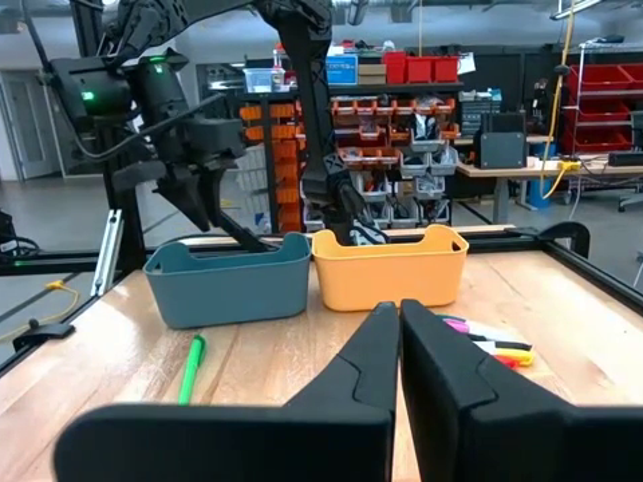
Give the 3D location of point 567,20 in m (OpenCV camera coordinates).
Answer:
(2.722, -2.444, 4.603)

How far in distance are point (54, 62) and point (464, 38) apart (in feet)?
16.78

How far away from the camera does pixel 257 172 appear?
2.98 meters

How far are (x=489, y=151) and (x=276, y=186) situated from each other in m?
1.36

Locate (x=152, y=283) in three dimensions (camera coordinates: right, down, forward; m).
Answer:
(-0.196, 0.049, 0.521)

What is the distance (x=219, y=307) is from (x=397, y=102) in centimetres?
206.0

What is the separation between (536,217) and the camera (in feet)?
11.34

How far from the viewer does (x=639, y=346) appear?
0.43m

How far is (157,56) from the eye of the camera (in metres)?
0.52

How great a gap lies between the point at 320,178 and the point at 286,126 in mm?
2206

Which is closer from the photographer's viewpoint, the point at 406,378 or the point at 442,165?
the point at 406,378

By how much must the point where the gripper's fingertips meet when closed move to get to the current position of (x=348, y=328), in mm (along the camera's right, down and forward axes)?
(15, 86, 413)

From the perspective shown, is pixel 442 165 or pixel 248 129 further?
pixel 248 129

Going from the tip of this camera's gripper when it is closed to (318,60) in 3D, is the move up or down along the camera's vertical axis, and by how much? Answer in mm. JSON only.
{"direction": "up", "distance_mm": 290}

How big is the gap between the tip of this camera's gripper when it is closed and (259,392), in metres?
0.34

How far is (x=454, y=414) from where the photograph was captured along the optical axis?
0.06 m

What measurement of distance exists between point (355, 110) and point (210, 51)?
3.21 meters

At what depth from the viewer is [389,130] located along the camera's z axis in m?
2.37

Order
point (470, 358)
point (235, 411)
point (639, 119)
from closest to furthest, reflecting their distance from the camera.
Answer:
point (235, 411)
point (470, 358)
point (639, 119)

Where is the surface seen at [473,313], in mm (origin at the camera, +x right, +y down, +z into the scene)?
(191, 92, 533)

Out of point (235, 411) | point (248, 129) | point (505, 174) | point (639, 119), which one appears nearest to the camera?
point (235, 411)

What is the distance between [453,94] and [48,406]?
7.770 ft

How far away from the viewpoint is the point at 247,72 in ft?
9.91

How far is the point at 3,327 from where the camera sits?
253.1 cm

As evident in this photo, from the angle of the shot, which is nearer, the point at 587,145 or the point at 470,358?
the point at 470,358

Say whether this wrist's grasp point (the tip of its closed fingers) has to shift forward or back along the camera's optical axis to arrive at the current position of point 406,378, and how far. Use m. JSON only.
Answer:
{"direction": "back", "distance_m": 0.018}

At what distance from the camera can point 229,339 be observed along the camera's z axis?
1.697 ft
